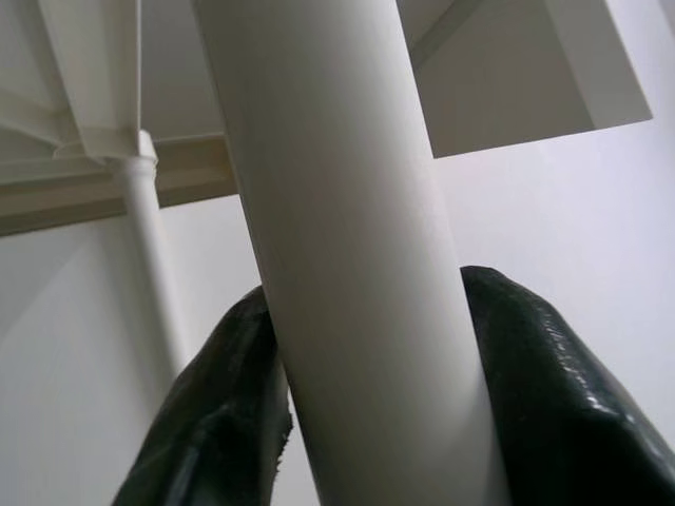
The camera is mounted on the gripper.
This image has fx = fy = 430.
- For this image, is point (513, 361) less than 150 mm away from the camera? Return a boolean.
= True
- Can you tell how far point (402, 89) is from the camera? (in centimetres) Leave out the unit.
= 6.9
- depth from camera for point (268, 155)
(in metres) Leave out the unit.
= 0.065
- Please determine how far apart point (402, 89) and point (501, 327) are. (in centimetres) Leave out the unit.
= 4.3
